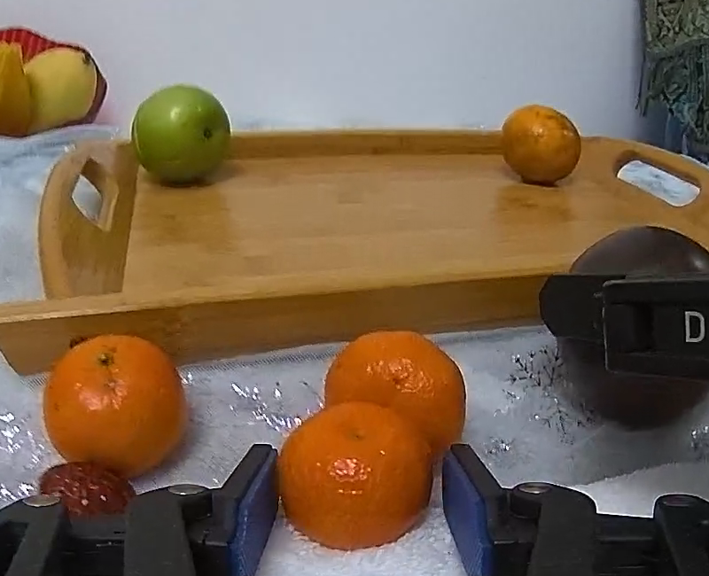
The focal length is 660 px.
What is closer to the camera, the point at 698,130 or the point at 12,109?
the point at 12,109

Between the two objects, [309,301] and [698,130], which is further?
[698,130]

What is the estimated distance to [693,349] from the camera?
4.57 inches

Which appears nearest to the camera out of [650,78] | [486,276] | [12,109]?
[486,276]

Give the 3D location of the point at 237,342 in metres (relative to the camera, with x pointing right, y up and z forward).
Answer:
(-0.038, -0.018, 0.216)

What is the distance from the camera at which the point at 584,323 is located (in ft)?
0.581

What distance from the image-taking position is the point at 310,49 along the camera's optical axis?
2.473 feet

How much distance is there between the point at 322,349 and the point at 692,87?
2.302 ft

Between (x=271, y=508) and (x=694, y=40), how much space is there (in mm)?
811

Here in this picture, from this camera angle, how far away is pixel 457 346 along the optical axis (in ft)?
0.769

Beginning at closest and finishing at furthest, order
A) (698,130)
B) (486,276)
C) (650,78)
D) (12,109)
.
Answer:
(486,276)
(12,109)
(698,130)
(650,78)

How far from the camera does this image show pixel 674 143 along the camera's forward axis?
31.86 inches

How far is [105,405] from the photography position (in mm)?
160

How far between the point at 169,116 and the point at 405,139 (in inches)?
7.08

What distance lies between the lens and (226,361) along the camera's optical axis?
0.217 metres

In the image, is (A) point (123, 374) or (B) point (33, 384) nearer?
(A) point (123, 374)

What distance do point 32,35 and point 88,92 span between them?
0.541 feet

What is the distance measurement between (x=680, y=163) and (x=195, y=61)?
55.5cm

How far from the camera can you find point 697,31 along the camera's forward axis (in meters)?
0.709

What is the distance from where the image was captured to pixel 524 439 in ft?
0.634

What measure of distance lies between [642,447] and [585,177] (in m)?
0.290

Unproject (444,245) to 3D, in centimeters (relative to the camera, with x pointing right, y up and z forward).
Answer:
(4.2, 2.0, 30.6)

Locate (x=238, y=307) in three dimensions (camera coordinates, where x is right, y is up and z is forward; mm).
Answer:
(-37, -6, 210)
